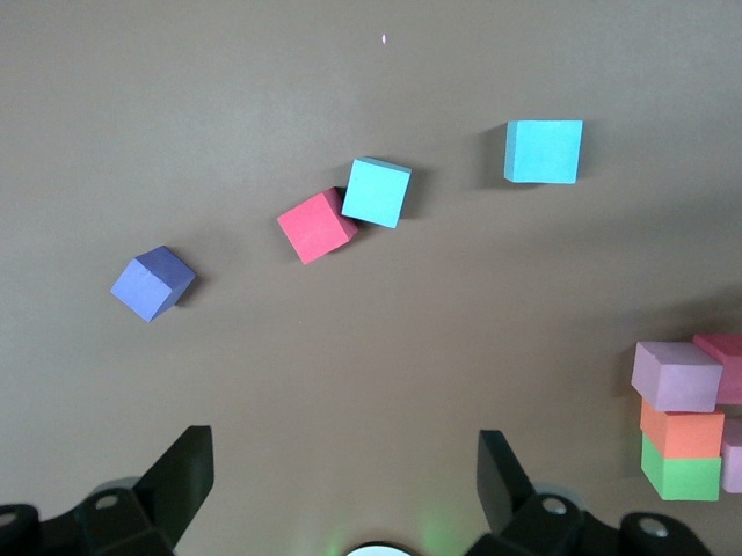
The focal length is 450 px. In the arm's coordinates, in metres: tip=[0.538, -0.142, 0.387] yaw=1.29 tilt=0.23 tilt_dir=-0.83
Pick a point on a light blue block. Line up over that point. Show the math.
Light blue block: at (542, 150)
Going straight down, the gripper lands at: (404, 243)
Gap right in the picture ≈ 0.137 m
Gap up in the picture ≈ 0.106 m
Picture right, in the arm's axes = (cos(yaw), sin(yaw)) = (cos(1.29), sin(1.29)) = (0.277, 0.961)
Picture up, in the arm's axes = (-sin(yaw), cos(yaw)) = (-0.961, 0.277)
Move = gap right · picture right + gap up · picture up = 0.137 · (0.277, 0.961) + 0.106 · (-0.961, 0.277) = (-0.064, 0.161) m
Goal = tip + move = (0.538, -0.142) + (-0.064, 0.161) = (0.474, 0.019) m
Length of the move = √((-0.064)² + 0.161²) = 0.173 m
Lined up before moving (within 0.02 m)? 0.173 ≥ 0.02, so no
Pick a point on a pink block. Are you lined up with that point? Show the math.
Pink block: at (315, 226)
Going straight down, the gripper lands at: (404, 243)
Gap right in the picture ≈ -0.093 m
Gap up in the picture ≈ 0.029 m
Picture right, in the arm's axes = (cos(yaw), sin(yaw)) = (cos(1.29), sin(1.29)) = (0.277, 0.961)
Picture up, in the arm's axes = (-sin(yaw), cos(yaw)) = (-0.961, 0.277)
Move = gap right · picture right + gap up · picture up = -0.093 · (0.277, 0.961) + 0.029 · (-0.961, 0.277) = (-0.054, -0.081) m
Goal = tip + move = (0.538, -0.142) + (-0.054, -0.081) = (0.484, -0.223) m
Length of the move = √((-0.054)² + (-0.081)²) = 0.097 m
Lined up (within 0.02 m)? 0.097 ≥ 0.02, so no
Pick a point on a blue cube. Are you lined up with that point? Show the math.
Blue cube: at (155, 278)
Going straight down, the gripper lands at: (404, 243)
Gap right in the picture ≈ -0.290 m
Gap up in the picture ≈ -0.033 m
Picture right, in the arm's axes = (cos(yaw), sin(yaw)) = (cos(1.29), sin(1.29)) = (0.277, 0.961)
Picture up, in the arm's axes = (-sin(yaw), cos(yaw)) = (-0.961, 0.277)
Move = gap right · picture right + gap up · picture up = -0.290 · (0.277, 0.961) + (-0.033) · (-0.961, 0.277) = (-0.049, -0.288) m
Goal = tip + move = (0.538, -0.142) + (-0.049, -0.288) = (0.489, -0.430) m
Length of the move = √((-0.049)² + (-0.288)²) = 0.292 m
Lined up (within 0.02 m)? 0.292 ≥ 0.02, so no
